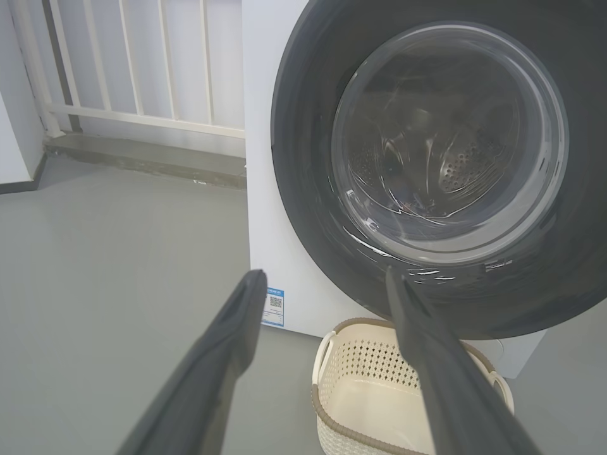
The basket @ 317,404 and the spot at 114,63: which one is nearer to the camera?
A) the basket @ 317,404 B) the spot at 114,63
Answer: A
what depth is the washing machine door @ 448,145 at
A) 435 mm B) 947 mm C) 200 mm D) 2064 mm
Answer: A
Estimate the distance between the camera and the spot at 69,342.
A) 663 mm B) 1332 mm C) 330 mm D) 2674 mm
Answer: A
